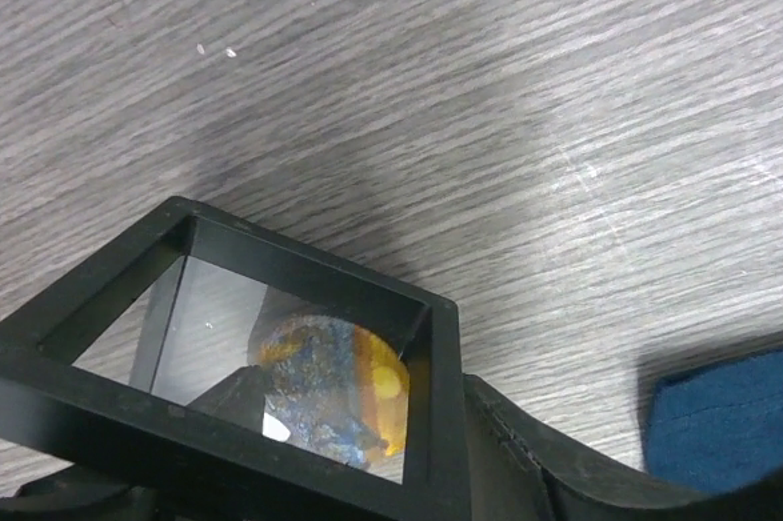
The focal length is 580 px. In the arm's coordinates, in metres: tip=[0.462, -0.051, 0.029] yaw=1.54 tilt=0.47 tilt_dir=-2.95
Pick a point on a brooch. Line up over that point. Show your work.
Brooch: at (336, 388)
Spot straight below the gripper: (353, 381)
Offset right in the image ≈ -0.002 m
Offset up in the image ≈ 0.007 m
Image right, in the arm's axes = (cos(yaw), sin(yaw)) = (cos(1.54), sin(1.54)) = (0.031, 1.000)
Image up, in the arm's axes = (-sin(yaw), cos(yaw)) = (-1.000, 0.031)
Move = offset right · image right + offset up · image up = -0.002 · (0.031, 1.000) + 0.007 · (-1.000, 0.031) = (-0.007, -0.002) m
New position = tip + move = (0.462, -0.051) + (-0.007, -0.002) = (0.455, -0.053) m
Length of the move = √((-0.007)² + (-0.002)²) = 0.007 m
Already lined up (within 0.02 m)? 0.007 < 0.02, so yes
